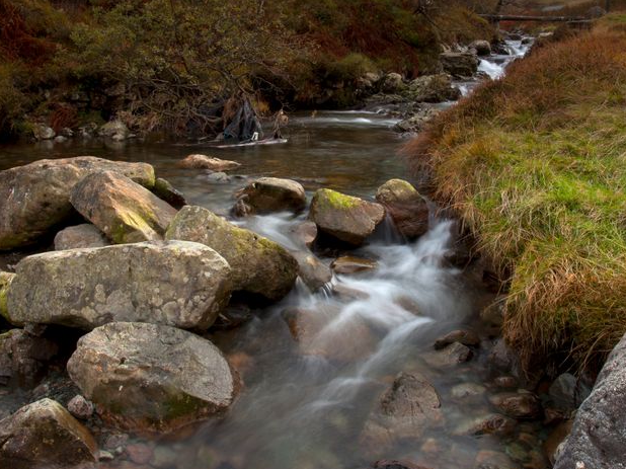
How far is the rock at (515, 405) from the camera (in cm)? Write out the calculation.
Edges: (492, 405), (538, 399)
Physical size ≈ 31.5 cm
Size in the image = √((538 − 492)² + (405 − 399)²) = 46 px
Focal length ≈ 560 px
Depth = focal length × physical size ÷ size in the image = 560 × 31.5 ÷ 46 = 383.5 cm
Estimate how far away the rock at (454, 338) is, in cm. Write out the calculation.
Edges: (434, 342), (480, 340)
Physical size ≈ 38.1 cm
Size in the image = √((480 − 434)² + (342 − 340)²) = 46 px
Depth = focal length × physical size ÷ size in the image = 560 × 38.1 ÷ 46 = 463.8 cm
